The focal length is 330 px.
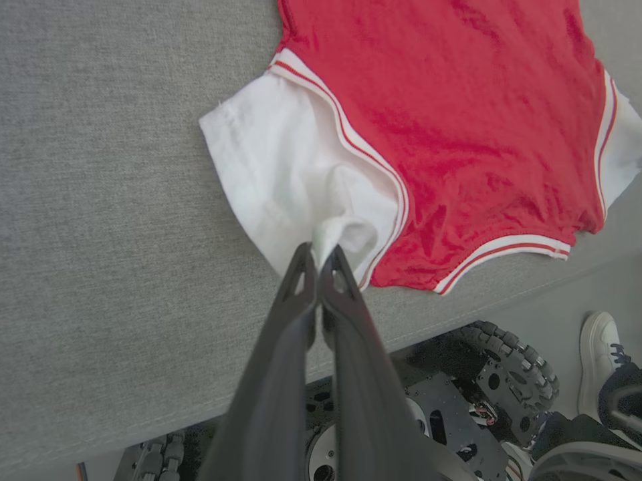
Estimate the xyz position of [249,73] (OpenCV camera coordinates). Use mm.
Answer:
(-39, -91, 172)

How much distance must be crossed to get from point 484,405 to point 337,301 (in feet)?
1.824

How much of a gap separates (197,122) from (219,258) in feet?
0.235

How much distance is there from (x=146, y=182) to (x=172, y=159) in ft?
0.054

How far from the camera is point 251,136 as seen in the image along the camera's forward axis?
158 millimetres

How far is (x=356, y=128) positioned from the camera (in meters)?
0.191

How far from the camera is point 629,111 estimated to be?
0.988 ft

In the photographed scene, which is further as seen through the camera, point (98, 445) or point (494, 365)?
point (494, 365)

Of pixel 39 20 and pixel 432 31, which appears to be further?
pixel 432 31

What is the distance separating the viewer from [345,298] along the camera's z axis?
0.080m

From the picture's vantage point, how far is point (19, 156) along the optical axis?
0.131m

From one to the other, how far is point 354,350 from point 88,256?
0.140 metres

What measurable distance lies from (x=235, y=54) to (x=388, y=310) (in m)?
0.182

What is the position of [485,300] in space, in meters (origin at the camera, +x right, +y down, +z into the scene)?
(0.131, 0.048, 0.267)

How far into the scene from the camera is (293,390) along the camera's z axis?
0.207ft

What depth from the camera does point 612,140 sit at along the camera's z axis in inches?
12.23

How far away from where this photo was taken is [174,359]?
0.555 ft

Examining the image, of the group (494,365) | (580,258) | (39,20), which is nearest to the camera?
(39,20)

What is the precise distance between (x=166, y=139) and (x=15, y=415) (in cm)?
14.8

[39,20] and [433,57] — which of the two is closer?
[39,20]

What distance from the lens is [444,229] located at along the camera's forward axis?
22.3cm

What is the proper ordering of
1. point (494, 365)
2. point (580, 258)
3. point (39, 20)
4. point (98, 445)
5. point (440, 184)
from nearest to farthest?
1. point (39, 20)
2. point (98, 445)
3. point (440, 184)
4. point (580, 258)
5. point (494, 365)

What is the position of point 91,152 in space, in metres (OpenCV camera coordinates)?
(-0.106, -0.041, 0.143)
